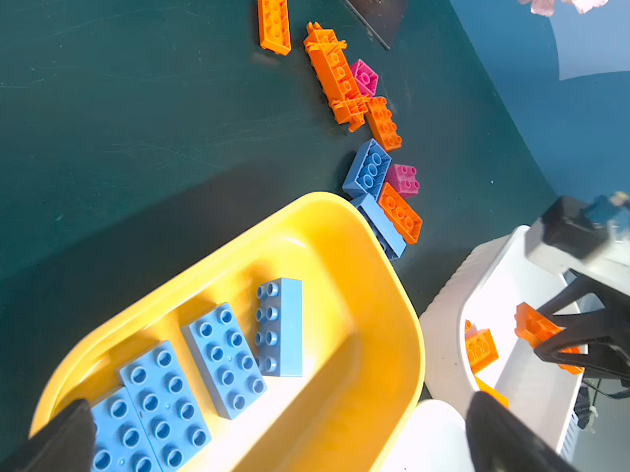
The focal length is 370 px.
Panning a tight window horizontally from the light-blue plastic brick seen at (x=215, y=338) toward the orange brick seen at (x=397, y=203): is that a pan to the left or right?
right
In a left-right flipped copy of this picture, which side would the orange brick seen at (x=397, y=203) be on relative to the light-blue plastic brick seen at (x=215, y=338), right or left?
left
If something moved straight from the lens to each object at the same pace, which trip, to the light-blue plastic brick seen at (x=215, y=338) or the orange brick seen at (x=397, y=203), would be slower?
the orange brick
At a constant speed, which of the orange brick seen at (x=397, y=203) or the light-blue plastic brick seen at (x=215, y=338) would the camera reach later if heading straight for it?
the orange brick
